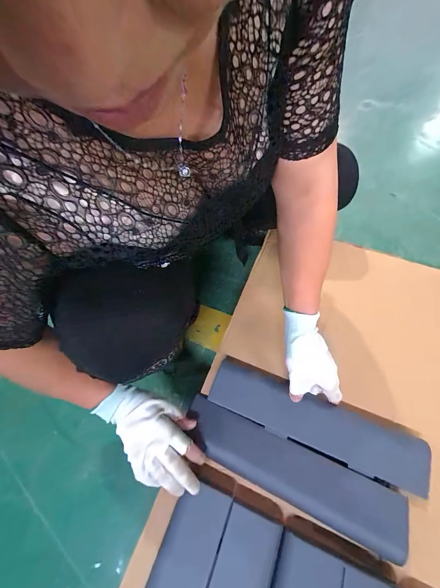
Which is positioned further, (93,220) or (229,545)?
(229,545)

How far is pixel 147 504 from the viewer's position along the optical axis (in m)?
0.499

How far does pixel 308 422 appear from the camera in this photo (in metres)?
0.392

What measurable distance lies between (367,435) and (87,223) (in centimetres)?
46.3

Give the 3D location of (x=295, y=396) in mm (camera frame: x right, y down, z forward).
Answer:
(116, 157, 379)

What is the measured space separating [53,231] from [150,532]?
1.430 feet

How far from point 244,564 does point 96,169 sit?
475mm

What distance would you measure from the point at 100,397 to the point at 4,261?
0.274 metres

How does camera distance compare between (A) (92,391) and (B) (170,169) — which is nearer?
(B) (170,169)

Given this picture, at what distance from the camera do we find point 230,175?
0.746 feet

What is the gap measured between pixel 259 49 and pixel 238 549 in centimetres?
53.1

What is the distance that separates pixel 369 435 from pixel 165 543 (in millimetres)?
333

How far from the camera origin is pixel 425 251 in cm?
67.3

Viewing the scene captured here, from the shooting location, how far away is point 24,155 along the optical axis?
0.148m

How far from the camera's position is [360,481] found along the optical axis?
34.8 cm

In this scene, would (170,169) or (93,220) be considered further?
(170,169)

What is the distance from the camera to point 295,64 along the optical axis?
0.199 m

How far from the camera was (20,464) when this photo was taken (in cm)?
51.5

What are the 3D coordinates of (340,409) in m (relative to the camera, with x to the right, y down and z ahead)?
(0.196, 0.188, 0.401)

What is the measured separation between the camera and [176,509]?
0.359 m

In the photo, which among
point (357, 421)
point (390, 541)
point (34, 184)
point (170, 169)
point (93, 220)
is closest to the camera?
point (34, 184)

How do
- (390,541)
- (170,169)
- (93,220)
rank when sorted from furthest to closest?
(390,541) > (170,169) > (93,220)

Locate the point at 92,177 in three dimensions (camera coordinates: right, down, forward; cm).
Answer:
(-9.1, -8.3, 17.6)
